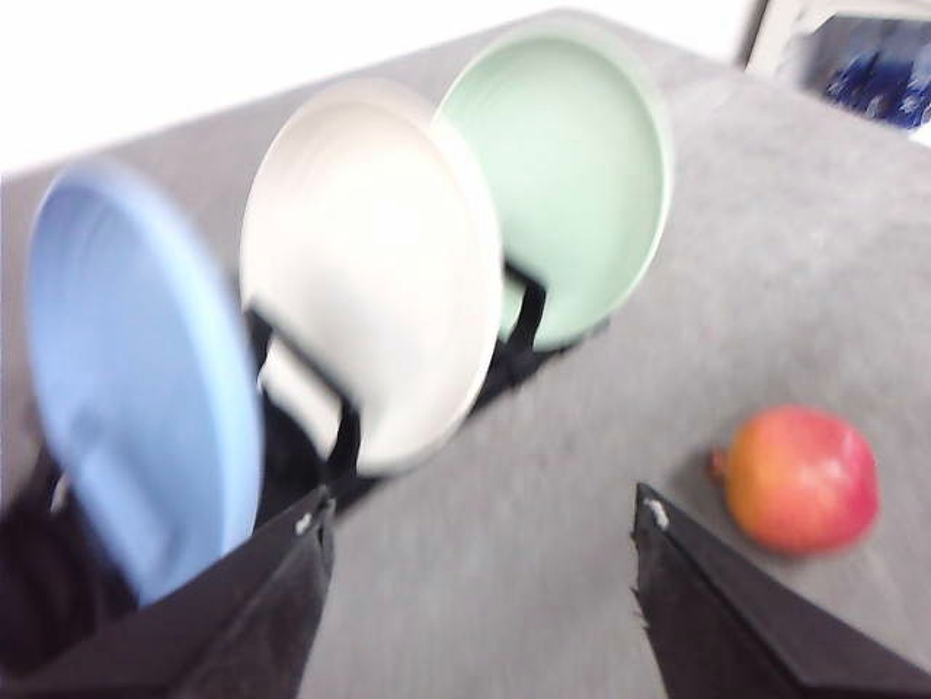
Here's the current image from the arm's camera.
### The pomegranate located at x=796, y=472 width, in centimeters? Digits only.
8.1

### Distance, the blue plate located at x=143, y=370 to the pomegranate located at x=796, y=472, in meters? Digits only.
0.344

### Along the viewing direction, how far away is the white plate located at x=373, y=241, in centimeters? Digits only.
39.3

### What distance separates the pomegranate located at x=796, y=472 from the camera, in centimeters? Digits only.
35.1

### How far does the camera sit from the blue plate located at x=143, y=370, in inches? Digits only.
13.4

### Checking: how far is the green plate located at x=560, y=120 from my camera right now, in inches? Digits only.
17.9

